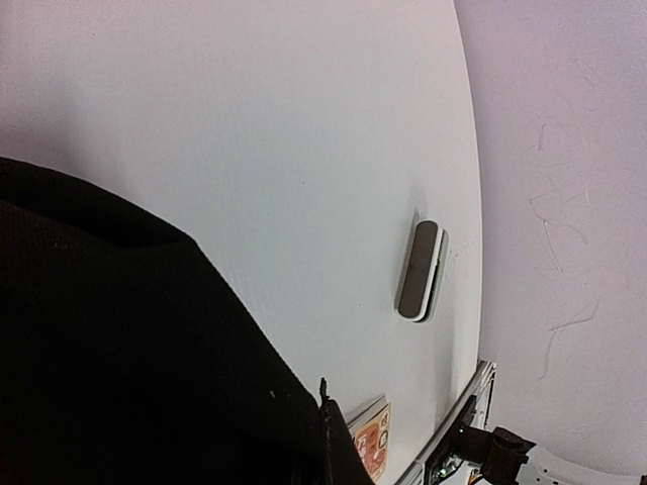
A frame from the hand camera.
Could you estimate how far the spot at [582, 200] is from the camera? Roughly 44.1 cm
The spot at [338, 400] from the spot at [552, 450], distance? Roughly 66.1 cm
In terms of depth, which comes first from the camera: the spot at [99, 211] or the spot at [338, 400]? The spot at [99, 211]
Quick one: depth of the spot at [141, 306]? Roughly 11.2 cm
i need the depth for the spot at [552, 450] Roughly 53.7 cm
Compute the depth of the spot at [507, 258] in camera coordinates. Roughly 55.4 cm
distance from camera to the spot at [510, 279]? Roughly 55.9 cm
